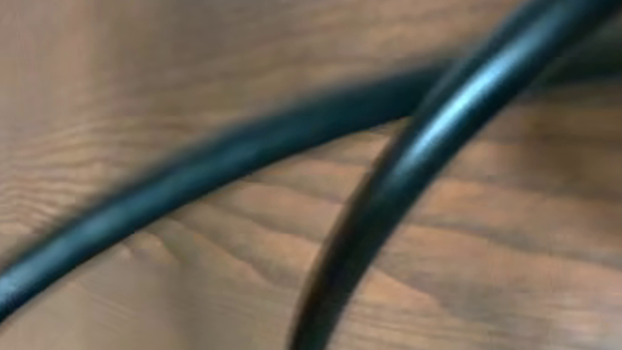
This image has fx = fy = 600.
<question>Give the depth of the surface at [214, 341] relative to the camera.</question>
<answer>26.1 cm</answer>
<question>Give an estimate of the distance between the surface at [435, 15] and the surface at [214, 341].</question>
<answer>16.9 cm</answer>
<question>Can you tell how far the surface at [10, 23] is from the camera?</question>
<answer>55.1 cm</answer>
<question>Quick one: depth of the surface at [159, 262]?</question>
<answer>30.5 cm</answer>
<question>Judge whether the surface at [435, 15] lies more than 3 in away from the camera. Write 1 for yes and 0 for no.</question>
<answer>1</answer>
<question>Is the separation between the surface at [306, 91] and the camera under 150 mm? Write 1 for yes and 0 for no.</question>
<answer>0</answer>
